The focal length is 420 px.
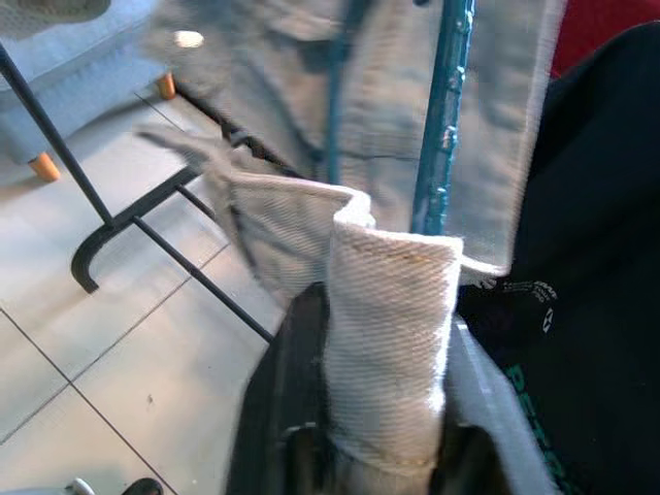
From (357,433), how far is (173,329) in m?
0.797

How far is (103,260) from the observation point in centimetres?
81.7

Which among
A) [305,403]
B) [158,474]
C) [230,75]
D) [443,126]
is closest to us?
[305,403]

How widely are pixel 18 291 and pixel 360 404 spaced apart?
91.6 cm

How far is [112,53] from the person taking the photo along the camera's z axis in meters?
0.855

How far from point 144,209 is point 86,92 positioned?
0.924 feet

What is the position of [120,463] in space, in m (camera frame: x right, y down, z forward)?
(-0.347, 0.365, 0.692)

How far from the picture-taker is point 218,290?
0.822m

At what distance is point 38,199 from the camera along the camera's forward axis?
855 mm

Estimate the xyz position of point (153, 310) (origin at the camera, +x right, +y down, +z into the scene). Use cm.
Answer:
(-33.6, 12.9, 79.7)

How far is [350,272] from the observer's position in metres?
0.065

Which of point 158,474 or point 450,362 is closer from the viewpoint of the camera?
point 450,362

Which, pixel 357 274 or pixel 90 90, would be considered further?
pixel 90 90

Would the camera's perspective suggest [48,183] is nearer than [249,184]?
No

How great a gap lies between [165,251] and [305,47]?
0.766m

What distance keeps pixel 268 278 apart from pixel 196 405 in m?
0.734

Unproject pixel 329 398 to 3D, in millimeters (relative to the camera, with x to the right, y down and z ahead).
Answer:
(0, 25, 67)

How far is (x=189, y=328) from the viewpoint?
79.7cm

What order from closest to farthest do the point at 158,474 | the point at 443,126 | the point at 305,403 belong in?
the point at 305,403 → the point at 443,126 → the point at 158,474

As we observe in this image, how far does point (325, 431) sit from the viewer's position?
0.212 ft

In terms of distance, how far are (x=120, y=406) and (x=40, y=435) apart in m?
0.121

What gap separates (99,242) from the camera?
0.815m

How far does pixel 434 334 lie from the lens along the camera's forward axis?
0.208 ft
